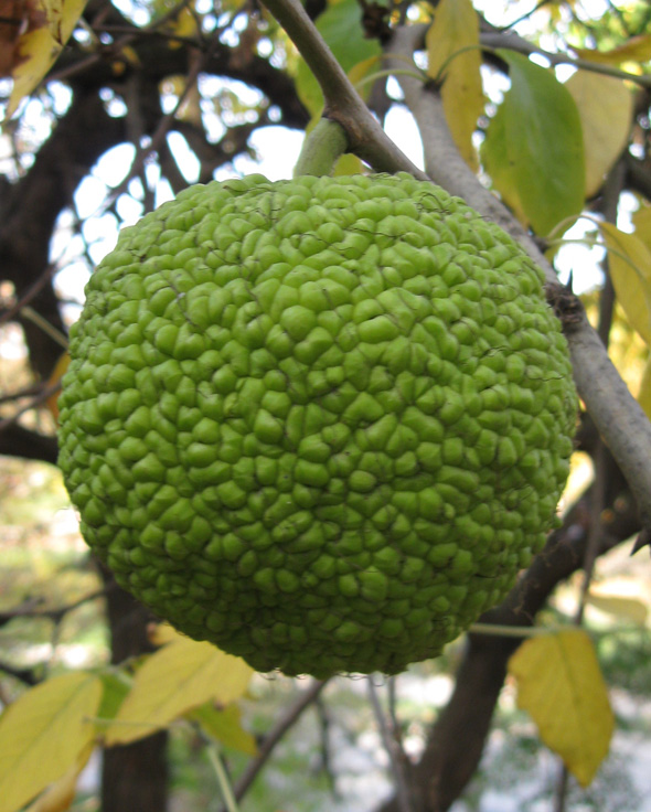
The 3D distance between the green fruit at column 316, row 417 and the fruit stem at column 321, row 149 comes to 7.3 cm.
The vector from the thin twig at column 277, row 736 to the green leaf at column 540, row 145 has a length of 24.5 cm.
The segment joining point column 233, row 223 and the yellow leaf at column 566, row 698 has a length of 19.2 cm.
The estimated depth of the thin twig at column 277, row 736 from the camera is 43.7 cm.
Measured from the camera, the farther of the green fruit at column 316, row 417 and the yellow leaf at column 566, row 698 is the yellow leaf.
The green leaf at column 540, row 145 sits 33.5 cm from the camera.
